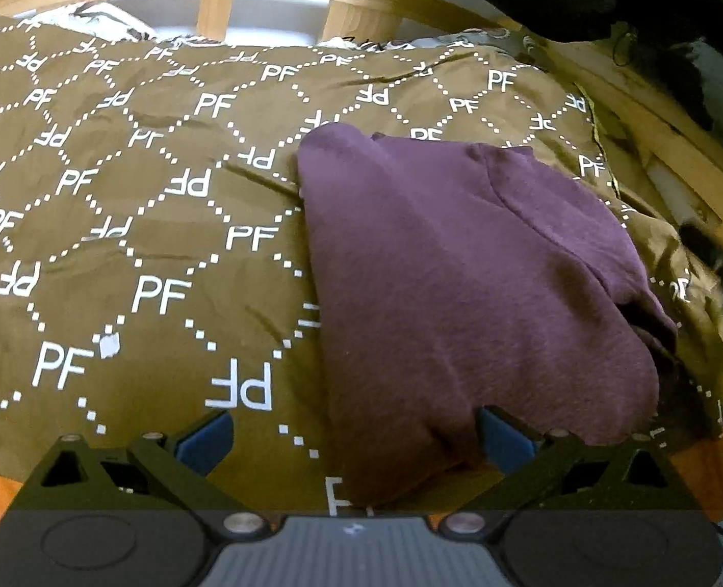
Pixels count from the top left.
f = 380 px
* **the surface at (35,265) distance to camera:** 168 millimeters
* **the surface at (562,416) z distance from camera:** 153 millimeters
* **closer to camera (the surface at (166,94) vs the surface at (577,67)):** the surface at (166,94)
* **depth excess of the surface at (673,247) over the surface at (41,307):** 90 millimeters
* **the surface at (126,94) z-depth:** 268 millimeters
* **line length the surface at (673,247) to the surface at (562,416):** 225 millimeters
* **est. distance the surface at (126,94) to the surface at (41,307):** 230 millimeters
